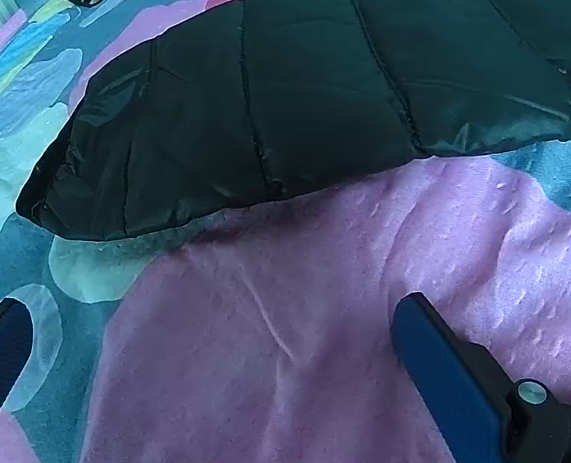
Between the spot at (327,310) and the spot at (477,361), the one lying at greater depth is the spot at (327,310).
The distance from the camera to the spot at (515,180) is 11 cm.
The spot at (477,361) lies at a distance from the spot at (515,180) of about 5 cm.
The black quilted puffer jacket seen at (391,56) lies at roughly 13 cm from the camera.
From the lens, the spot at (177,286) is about 13 cm away.
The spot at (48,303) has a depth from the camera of 14 cm.
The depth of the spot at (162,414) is 11 cm.
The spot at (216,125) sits 14 cm from the camera.
